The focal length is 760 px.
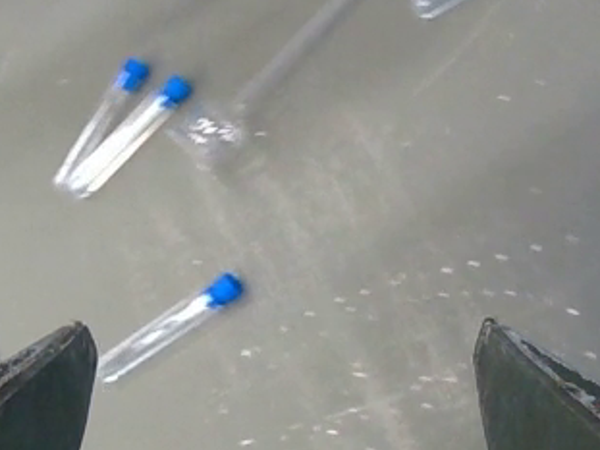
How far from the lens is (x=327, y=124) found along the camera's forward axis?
377 millimetres

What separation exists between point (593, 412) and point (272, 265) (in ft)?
0.896

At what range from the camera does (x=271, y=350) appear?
1.165ft

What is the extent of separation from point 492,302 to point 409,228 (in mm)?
51

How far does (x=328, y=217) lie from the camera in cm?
36.2

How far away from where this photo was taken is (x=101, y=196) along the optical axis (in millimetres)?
418

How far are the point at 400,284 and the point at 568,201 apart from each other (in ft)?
0.264

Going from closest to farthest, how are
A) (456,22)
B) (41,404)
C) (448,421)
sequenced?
(41,404) < (448,421) < (456,22)

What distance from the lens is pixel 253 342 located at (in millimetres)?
359

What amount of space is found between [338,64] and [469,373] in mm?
166

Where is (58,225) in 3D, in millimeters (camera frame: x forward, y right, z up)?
(424, -135, 0)

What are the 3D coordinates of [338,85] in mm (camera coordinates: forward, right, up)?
(380, 19, 69)

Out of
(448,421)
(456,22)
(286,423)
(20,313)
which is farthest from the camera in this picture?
(20,313)

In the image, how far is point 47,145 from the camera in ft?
1.456

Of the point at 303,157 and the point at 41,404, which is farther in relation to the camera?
the point at 303,157

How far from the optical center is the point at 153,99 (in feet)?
1.377

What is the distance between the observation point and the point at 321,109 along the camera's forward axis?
380 millimetres

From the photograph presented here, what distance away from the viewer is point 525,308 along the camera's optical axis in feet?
1.037

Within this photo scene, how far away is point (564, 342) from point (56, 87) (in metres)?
0.320

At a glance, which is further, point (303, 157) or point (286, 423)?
point (303, 157)

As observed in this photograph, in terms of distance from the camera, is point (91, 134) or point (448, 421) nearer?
point (448, 421)

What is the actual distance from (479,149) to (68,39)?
0.263m

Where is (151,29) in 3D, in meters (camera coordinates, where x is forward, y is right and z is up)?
(0.437, -0.085, 0.112)
